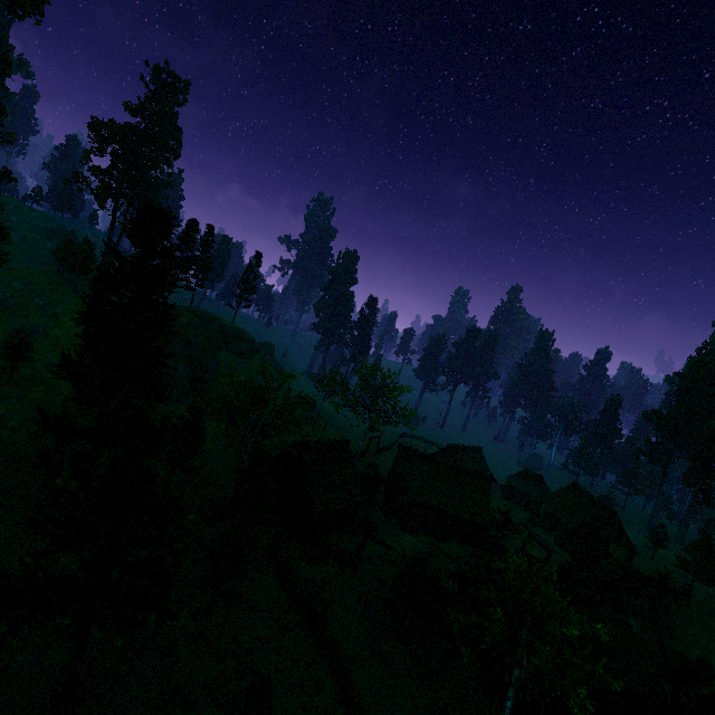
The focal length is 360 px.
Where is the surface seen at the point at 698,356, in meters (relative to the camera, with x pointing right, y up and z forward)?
(66.71, 0.11, 69.88)

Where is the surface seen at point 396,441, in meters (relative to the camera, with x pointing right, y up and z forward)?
(8.27, -18.09, 76.69)

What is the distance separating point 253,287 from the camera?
7669cm

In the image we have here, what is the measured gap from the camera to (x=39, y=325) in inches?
1928

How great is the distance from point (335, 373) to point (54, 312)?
46983mm

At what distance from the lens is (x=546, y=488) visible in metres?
66.7

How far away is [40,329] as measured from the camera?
48.8 metres

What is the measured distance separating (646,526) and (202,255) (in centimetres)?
10320

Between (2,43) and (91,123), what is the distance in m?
44.0

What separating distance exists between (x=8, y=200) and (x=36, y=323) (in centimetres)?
5347

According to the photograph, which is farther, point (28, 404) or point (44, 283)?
point (44, 283)

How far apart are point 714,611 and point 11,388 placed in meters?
85.6

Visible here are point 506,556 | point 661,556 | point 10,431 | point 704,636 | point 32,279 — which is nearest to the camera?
point 506,556

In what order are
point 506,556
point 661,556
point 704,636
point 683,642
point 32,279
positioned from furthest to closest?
point 661,556, point 32,279, point 704,636, point 683,642, point 506,556

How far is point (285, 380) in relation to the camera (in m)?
31.3

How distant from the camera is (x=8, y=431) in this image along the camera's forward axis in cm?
3350

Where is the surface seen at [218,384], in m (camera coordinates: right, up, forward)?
(-21.65, -4.26, 55.66)

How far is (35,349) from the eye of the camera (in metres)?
46.4

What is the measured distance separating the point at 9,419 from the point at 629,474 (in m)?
104

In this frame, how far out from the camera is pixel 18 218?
78125mm

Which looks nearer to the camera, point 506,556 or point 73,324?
point 506,556

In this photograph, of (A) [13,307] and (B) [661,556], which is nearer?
(A) [13,307]

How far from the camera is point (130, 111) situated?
67.9 meters
